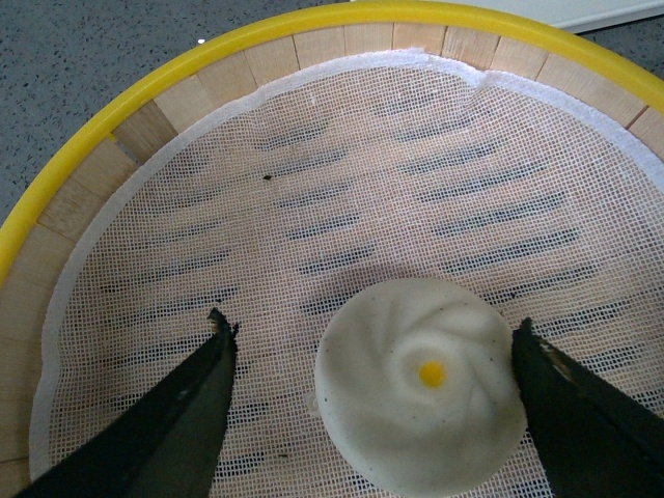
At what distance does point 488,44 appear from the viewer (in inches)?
5.27

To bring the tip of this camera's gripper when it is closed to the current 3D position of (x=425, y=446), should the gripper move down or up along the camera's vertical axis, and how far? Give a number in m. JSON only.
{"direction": "down", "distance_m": 0.020}

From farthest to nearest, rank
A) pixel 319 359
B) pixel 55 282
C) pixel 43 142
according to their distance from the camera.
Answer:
pixel 43 142 > pixel 55 282 > pixel 319 359

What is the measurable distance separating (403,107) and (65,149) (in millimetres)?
114

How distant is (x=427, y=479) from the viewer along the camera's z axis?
0.088 meters

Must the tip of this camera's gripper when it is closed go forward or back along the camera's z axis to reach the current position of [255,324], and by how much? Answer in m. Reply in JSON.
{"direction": "forward", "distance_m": 0.038}

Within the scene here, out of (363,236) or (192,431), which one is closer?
(192,431)

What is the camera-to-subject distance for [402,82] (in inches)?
6.00

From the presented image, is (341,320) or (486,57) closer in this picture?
(341,320)

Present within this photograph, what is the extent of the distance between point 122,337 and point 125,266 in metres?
0.025

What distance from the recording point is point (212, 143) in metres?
0.155

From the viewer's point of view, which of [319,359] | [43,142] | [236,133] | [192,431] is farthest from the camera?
[43,142]

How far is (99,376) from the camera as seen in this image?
13.3 cm

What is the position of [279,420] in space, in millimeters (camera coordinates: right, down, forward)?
(-16, 51, 127)

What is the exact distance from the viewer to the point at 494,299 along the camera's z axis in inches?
5.27

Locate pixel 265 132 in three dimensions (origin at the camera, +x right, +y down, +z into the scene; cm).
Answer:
(-2.5, -4.7, 15.7)

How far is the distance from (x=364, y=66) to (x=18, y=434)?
6.26 inches

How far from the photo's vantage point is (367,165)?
0.155 m

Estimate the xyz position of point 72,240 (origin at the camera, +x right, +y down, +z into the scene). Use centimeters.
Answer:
(-8.5, -0.5, 13.4)

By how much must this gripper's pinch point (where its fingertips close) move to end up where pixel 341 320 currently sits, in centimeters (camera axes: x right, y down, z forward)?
(-0.6, -0.5, 0.5)

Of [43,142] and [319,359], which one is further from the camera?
[43,142]

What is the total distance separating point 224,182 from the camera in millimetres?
156

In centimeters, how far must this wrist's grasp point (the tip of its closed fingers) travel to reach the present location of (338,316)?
1.1

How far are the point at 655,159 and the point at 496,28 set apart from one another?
6.2 centimetres

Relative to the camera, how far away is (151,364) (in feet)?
0.444

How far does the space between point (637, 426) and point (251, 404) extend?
99 mm

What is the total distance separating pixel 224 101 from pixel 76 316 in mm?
90
